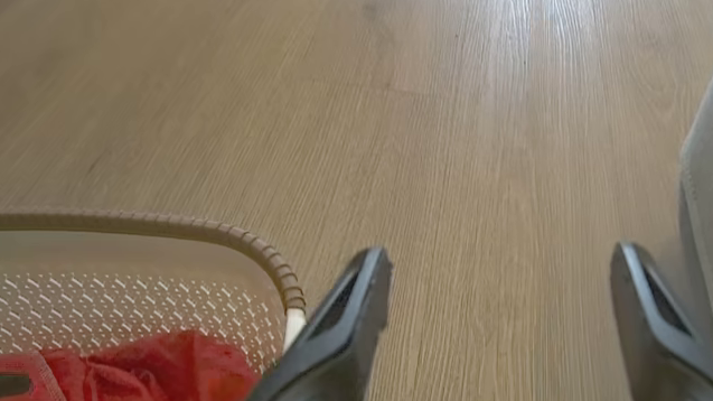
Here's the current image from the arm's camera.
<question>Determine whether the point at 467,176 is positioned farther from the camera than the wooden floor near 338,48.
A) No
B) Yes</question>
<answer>A</answer>
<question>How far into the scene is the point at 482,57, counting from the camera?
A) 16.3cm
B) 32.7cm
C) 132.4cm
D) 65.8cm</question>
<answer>D</answer>
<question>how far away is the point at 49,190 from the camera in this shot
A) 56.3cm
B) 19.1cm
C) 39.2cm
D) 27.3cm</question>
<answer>A</answer>
